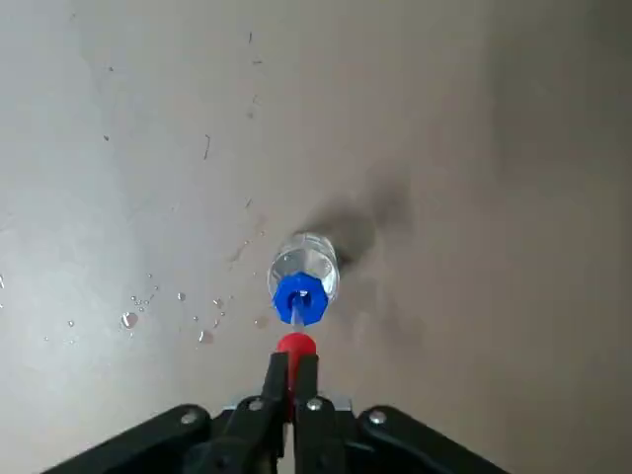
[request] Pixel 400,173: more than 15 cm from the lens or not?
[A] Yes
[B] No
[reply] [A] Yes
[request] Depth reading at pixel 366,196?
[A] 47.9 cm
[B] 34.0 cm
[reply] [B] 34.0 cm
[request] If you measured straight from pixel 377,460 to pixel 603,49 with a ruler, what would you get?
[A] 20.1 cm
[B] 37.8 cm
[C] 71.1 cm
[reply] [B] 37.8 cm
[request] Please tell me the depth of pixel 464,223 as seen from the camera.
[A] 34.8 cm
[B] 117.1 cm
[C] 63.8 cm
[D] 18.9 cm
[reply] [A] 34.8 cm
[request] From the camera's point of view, is pixel 201,356 or pixel 377,460 farther away?
[A] pixel 201,356
[B] pixel 377,460
[reply] [A] pixel 201,356
[request] How distant is pixel 534,45 from pixel 400,173?
[A] 32.4 cm
[B] 15.0 cm
[reply] [B] 15.0 cm
